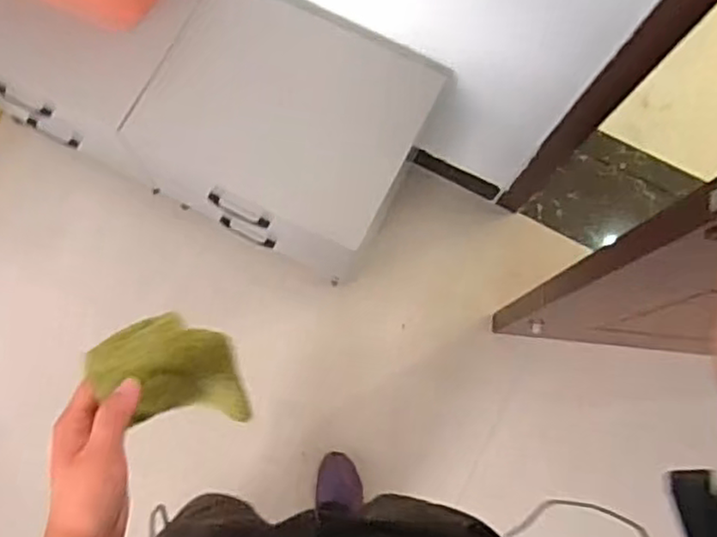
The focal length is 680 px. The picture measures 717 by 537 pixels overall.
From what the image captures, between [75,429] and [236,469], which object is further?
[236,469]

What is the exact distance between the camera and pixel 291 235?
1.616 metres

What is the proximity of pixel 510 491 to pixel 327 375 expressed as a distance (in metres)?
0.491

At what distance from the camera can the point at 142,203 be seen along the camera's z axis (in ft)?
5.457

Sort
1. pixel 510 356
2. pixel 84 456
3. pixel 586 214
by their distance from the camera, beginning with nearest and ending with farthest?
pixel 84 456, pixel 510 356, pixel 586 214

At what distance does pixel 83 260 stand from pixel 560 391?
47.10 inches

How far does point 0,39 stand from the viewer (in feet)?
4.381

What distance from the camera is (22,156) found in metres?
1.636

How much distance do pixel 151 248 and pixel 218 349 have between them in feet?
4.021

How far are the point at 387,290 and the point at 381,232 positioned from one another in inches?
5.48

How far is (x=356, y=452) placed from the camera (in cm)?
165.4

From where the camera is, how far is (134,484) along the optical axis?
5.143 ft

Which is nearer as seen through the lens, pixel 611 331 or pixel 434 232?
pixel 611 331

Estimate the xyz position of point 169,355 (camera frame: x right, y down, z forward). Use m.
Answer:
(-0.145, 0.067, 0.518)

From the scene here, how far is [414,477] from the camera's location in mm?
1612

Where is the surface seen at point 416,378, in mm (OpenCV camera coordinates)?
(138, 261, 1625)

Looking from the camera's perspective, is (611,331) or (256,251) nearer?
(611,331)

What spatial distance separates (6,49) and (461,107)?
0.985 metres

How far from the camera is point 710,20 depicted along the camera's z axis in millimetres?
1957

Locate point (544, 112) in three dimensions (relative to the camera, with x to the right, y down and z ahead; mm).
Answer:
(409, -343, 1524)

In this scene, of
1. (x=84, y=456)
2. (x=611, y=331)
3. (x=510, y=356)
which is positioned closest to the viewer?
(x=84, y=456)

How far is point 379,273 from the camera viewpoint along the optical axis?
1620 millimetres

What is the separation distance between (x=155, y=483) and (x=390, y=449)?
0.560 metres
